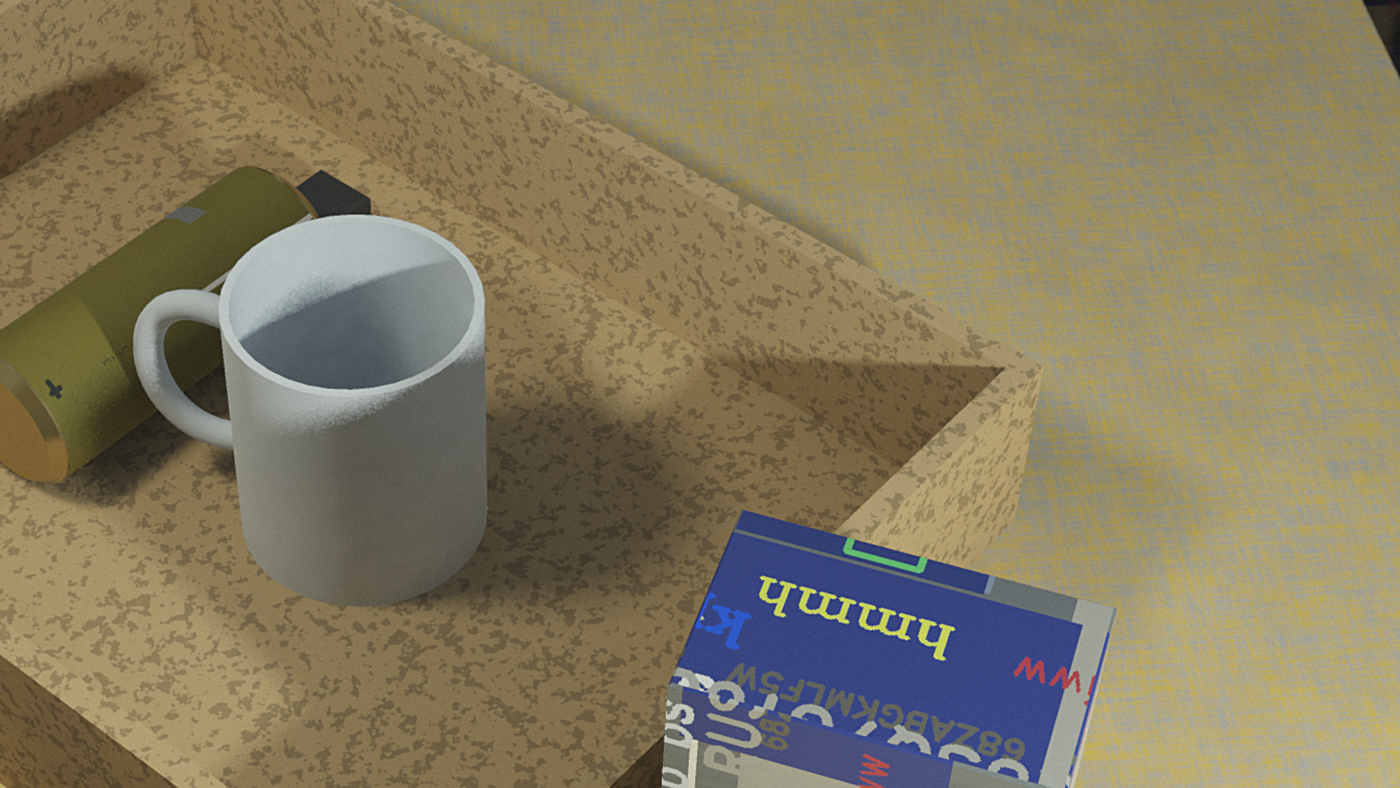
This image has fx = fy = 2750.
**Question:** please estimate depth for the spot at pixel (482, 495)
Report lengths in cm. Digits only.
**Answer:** 91.7

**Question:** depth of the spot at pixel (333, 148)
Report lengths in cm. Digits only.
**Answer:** 106.7

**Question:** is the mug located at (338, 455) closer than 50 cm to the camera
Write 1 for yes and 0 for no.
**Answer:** 0

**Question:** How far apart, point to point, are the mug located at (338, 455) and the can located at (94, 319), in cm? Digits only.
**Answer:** 12.0

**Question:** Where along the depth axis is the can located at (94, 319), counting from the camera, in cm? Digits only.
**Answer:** 92.1

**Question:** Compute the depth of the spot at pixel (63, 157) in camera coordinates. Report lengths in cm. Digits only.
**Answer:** 105.6

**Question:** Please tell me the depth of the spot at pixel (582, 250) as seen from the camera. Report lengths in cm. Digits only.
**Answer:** 101.0

